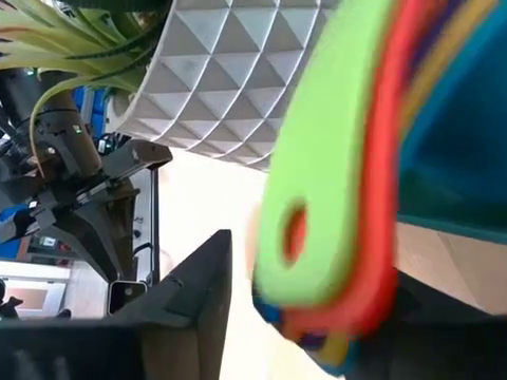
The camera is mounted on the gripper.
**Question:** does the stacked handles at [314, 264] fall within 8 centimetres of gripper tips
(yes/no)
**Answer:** yes

